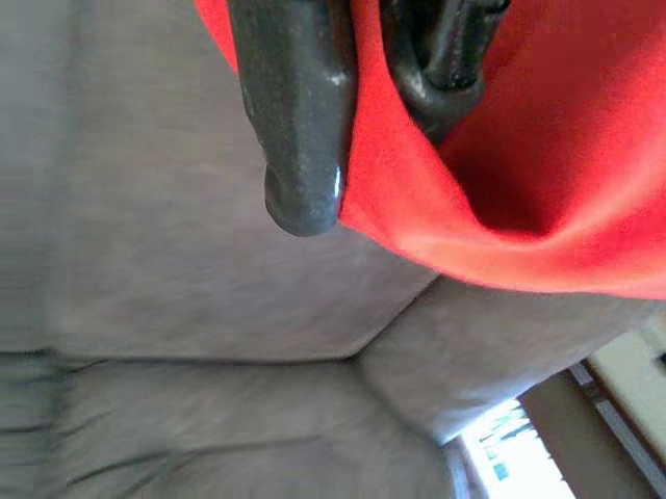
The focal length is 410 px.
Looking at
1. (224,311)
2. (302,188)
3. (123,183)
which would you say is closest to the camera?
(302,188)

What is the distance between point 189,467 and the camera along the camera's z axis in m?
0.556

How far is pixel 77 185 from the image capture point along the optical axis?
37.0 centimetres

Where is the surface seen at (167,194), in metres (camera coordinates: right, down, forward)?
(-0.159, -0.050, 0.386)

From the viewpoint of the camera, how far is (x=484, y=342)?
23.38 inches

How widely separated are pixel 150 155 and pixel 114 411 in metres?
0.375

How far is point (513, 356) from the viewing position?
0.593 meters

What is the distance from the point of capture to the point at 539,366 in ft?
1.997

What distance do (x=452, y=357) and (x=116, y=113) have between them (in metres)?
0.544

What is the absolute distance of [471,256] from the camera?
0.069 metres

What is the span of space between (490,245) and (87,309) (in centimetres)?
52.8

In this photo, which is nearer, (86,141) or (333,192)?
(333,192)

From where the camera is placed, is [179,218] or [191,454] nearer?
[179,218]

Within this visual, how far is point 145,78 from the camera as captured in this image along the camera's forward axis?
0.326 m

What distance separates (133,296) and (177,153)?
202mm

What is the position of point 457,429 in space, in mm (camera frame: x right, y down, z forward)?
(231, 348, 786)

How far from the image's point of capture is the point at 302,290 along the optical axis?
20.89 inches

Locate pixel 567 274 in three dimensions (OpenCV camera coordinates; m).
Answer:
(0.039, 0.005, 0.070)

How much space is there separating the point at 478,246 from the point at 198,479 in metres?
0.614

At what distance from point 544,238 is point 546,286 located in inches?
0.49

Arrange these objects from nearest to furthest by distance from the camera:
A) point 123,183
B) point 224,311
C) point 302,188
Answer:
point 302,188 < point 123,183 < point 224,311

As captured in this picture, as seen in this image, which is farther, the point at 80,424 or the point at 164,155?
the point at 80,424

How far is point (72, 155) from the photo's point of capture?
1.157 feet
